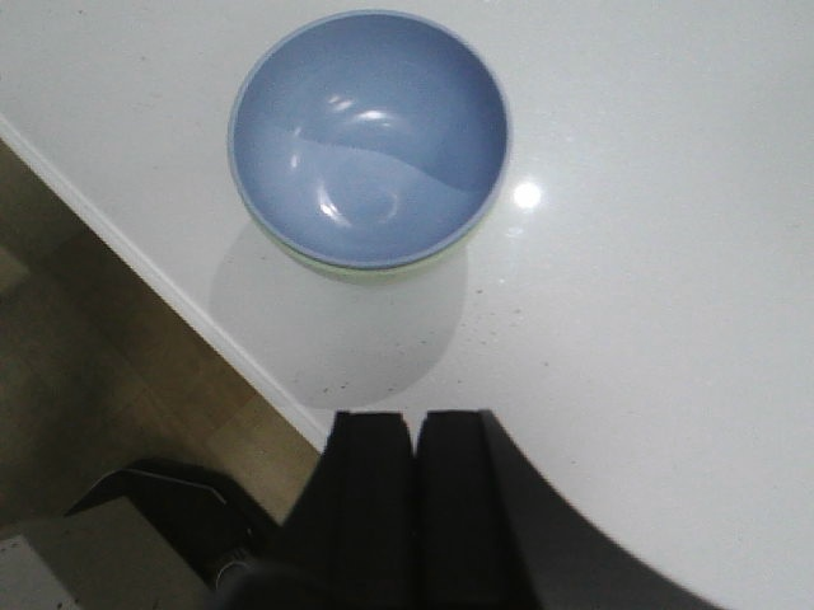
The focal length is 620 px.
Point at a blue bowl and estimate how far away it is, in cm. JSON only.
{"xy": [369, 123], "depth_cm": 35.1}
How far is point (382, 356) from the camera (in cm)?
33.2
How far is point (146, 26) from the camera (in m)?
0.42
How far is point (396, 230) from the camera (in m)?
0.34
